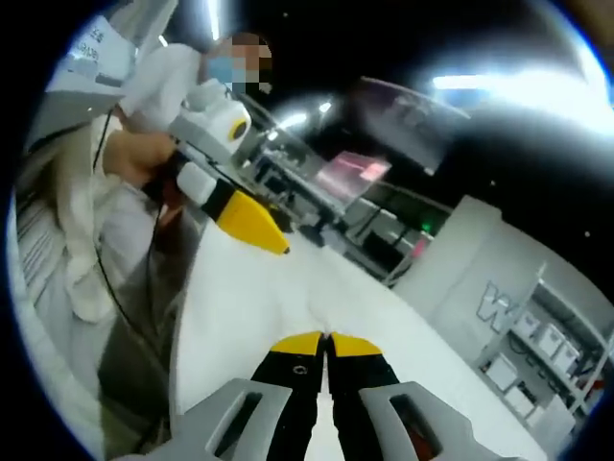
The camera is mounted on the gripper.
the point at (440, 370) camera depth (centimetres) = 35.7
depth of the point at (327, 290) (centimetres) = 34.4
nearer item, the point at (320, 195) vs the point at (327, 400) = point at (327, 400)
greater camera distance (the point at (264, 320), the point at (379, 129)) = point at (379, 129)
estimated depth of the point at (465, 371) (centimetres) = 54.7
